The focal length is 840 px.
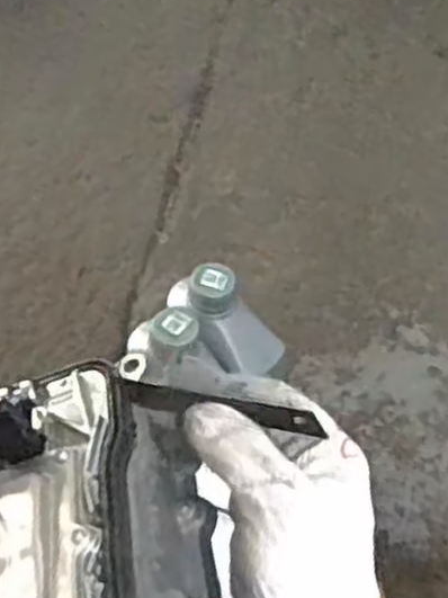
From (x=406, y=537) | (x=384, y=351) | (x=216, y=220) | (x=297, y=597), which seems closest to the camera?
(x=297, y=597)

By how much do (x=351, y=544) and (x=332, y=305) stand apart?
2.081 feet

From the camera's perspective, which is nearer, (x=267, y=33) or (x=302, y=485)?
(x=302, y=485)

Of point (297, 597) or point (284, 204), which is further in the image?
point (284, 204)

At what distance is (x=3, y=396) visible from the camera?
385 mm

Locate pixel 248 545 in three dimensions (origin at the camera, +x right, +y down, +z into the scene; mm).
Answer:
(11, 106, 375)

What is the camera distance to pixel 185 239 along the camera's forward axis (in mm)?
1054

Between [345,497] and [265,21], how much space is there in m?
1.157

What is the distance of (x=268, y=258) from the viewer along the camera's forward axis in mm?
1048

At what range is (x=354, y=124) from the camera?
1.234m

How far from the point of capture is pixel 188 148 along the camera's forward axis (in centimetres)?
118.3

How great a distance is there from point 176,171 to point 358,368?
389mm

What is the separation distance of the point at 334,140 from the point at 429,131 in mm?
144

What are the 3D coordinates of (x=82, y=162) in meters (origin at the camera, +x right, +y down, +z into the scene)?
(-0.194, -0.188, 1.158)

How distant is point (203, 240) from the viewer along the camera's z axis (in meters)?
1.059

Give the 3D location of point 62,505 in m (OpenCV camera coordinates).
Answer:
(-0.065, 0.082, 0.351)

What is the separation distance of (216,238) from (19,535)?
74.0 cm

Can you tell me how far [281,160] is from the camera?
1179 millimetres

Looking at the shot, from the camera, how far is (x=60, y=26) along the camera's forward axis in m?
1.381

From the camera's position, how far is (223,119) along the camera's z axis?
1226mm

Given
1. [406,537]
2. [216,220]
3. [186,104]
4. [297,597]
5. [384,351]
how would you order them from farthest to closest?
1. [186,104]
2. [216,220]
3. [384,351]
4. [406,537]
5. [297,597]

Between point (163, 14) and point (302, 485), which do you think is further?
point (163, 14)

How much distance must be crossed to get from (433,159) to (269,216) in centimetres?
27.4
